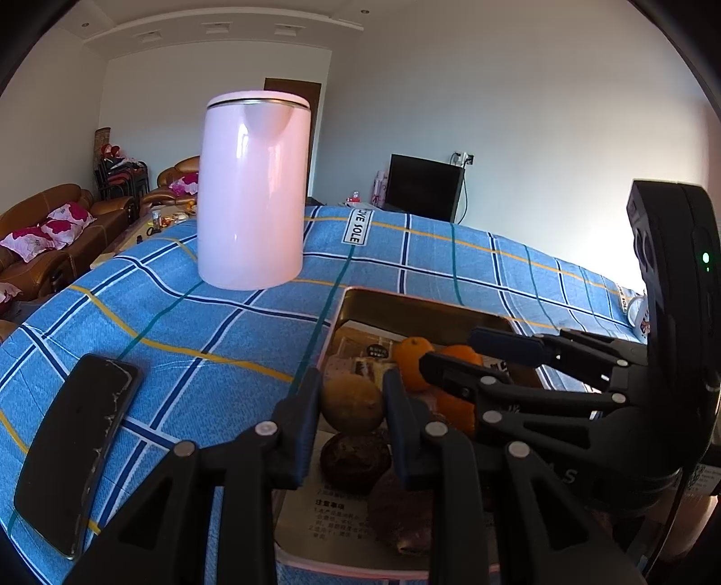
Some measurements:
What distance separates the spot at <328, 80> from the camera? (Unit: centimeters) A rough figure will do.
314

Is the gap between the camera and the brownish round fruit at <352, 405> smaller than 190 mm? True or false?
True

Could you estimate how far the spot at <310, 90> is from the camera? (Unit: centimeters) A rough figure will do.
322

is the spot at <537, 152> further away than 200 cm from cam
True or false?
False

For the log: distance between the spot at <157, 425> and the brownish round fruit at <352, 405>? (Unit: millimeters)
132

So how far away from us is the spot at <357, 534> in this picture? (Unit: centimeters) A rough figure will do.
10

